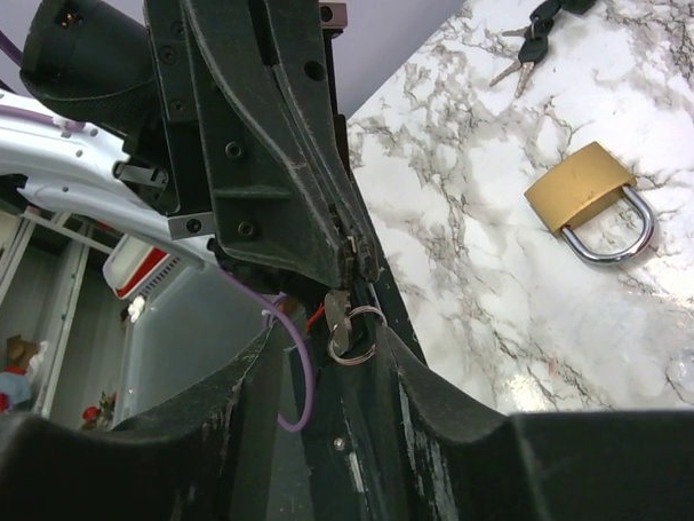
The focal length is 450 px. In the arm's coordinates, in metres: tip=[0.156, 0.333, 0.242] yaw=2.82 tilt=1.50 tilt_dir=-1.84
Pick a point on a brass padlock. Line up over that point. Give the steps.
Brass padlock: pixel (589, 180)
Spot straight below the gripper: (569, 456)
Error right in the image ≈ 0.078 m
Error up in the image ≈ 0.182 m
Image right, in the arm's axes = (cos(yaw), sin(yaw)) = (cos(2.82), sin(2.82)) = (-0.949, 0.316)
Image up, in the arm's axes = (-sin(yaw), cos(yaw)) = (-0.316, -0.949)
Move = error right × image right + error up × image up = 0.078 × (-0.949, 0.316) + 0.182 × (-0.316, -0.949) = (-0.132, -0.148) m
Target = tip + move = (0.156, 0.333) + (-0.132, -0.148) = (0.024, 0.185) m
Distance to move = √((-0.132)² + (-0.148)²) = 0.198 m
Lined up before the move (within 0.02 m)? 0.198 ≥ 0.02, so no
